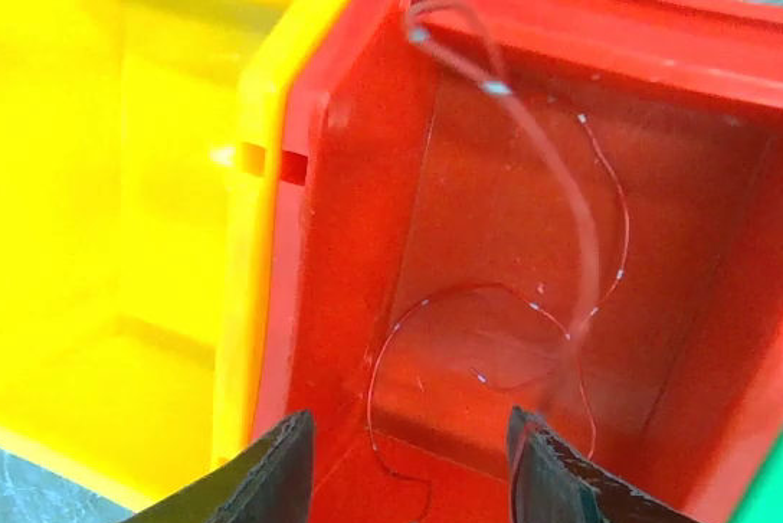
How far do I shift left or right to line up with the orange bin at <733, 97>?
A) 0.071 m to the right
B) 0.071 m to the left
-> A
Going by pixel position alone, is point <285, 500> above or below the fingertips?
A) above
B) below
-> B
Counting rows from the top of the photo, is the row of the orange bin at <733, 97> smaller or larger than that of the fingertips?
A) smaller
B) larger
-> A
